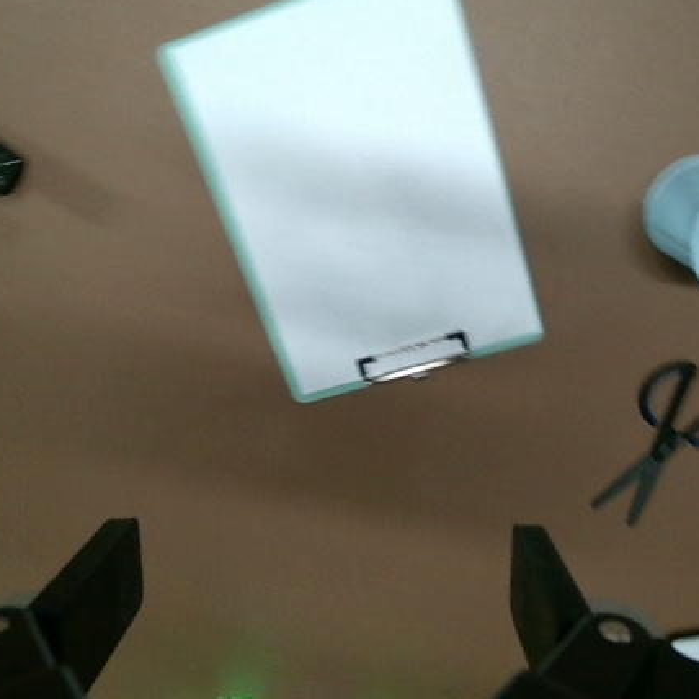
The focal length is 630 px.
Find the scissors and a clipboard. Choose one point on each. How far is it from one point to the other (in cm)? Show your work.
Scissors: at (672, 438), depth ≈ 54.9 cm
Clipboard: at (330, 103), depth ≈ 47.9 cm
Gap in the image plane ≈ 39.8 cm
Depth gap = 54.9 − 47.9 = 7.0 cm
Total distance = √(gap in the image plane² + depth gap²) = √(39.8² + 7.0²) = 40.4 cm
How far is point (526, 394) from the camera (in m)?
0.55
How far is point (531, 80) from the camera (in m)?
0.47
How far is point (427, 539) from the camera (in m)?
0.60
